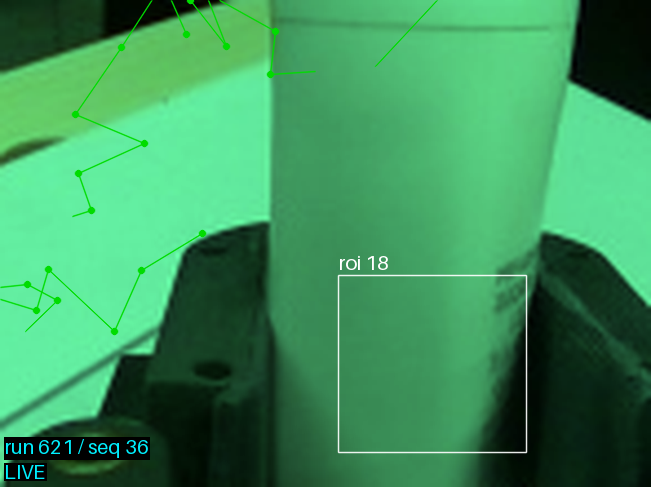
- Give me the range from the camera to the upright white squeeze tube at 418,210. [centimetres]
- Roughly 8.5cm.
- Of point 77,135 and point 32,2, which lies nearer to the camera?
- Point 77,135.
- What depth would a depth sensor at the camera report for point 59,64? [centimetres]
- Roughly 51.4cm.
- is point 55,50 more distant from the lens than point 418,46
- Yep.
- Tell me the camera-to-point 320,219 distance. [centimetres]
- Roughly 8.8cm.
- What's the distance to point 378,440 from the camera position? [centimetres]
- Roughly 9.2cm.
